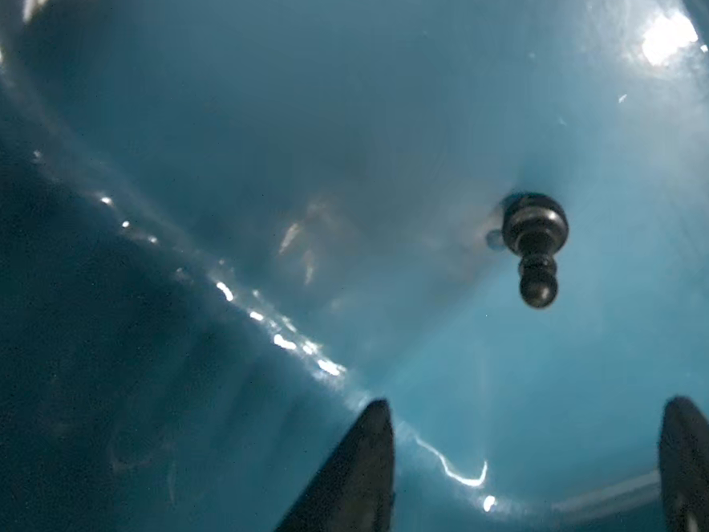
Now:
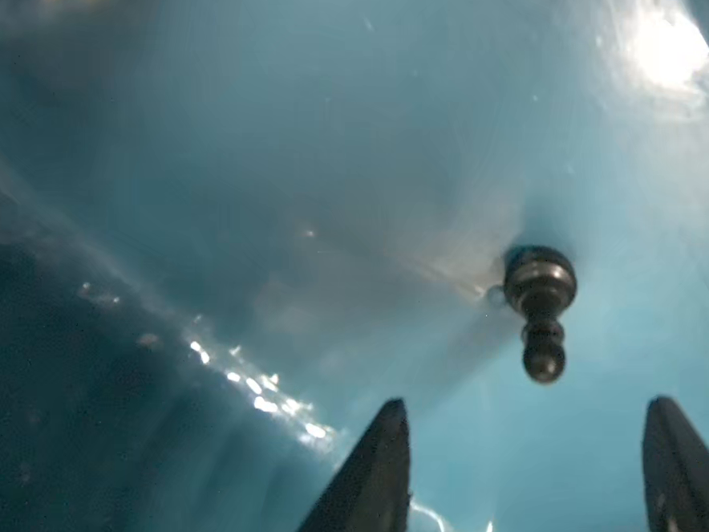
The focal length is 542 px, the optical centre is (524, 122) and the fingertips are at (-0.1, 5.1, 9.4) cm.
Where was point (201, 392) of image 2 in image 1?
[225, 329]
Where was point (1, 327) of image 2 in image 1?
[53, 257]
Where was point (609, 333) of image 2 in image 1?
[598, 273]
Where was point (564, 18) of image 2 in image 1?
out of view
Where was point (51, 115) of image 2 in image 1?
[98, 68]
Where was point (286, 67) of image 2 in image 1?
[306, 28]
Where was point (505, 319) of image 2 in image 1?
[503, 257]
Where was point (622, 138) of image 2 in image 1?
[610, 93]
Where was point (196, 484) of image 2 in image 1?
[221, 410]
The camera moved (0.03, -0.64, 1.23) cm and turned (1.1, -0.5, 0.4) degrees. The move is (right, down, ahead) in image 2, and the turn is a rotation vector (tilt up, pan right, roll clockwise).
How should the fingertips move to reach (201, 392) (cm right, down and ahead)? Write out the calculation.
Same point in image 1: (225, 329)
Lens distortion: small
Without the rotation = (225, 329) rotated by (-1.1, 0.5, -0.4) degrees = (230, 342)
Shift in y = 342 - 392 = -50 px
Pixels from centre = 342 - 122 = 220 px
Depth = (focal length × move down - pixels from centre × move ahead) / shift = (542 × (-0.64) - 220 × 1.23) / (-50) = (-346.88 - 270.6) / (-50) = -617.48 / (-50) = 12.3 cm
Right of the camera ≈ -7.3 cm
Down from the camera ≈ 5.8 cm
From the fingertips = (right, down, depth) - fingertips = (-7.3, 5.8, 12.3) - (-0.1, 5.1, 9.4) = (-7.2, 0.7, 2.9) cm
Between the fingers? no
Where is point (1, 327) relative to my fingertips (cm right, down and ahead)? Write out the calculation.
Same point in image 1: (53, 257)
Lens distortion: small
Without the rotation = (53, 257) rotated by (-1.1, 0.5, -0.4) degrees = (60, 270)
Shift in x = 60 - 1 = 59 px
Pixels from centre = 60 - 524 = -464 px
Depth = (focal length × move right - pixels from centre × move ahead) / shift = (542 × 0.03 - (-464) × 1.23) / 59 = (16.26 - (-570.72)) / 59 = 586.98 / 59 = 9.9 cm
Right of the camera ≈ -9.7 cm
Down from the camera ≈ 3.5 cm
From the fingertips = (right, down, depth) - fingertips = (-9.7, 3.5, 9.9) - (-0.1, 5.1, 9.4) = (-9.6, -1.6, 0.5) cm
Between the fingers? no
